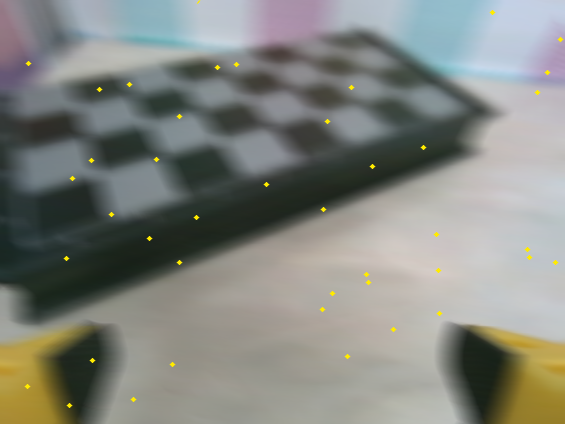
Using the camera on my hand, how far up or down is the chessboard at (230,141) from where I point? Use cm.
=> 1.2 up
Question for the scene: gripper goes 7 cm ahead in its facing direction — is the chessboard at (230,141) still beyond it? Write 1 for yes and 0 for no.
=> 1
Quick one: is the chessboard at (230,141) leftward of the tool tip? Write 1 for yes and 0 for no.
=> 1
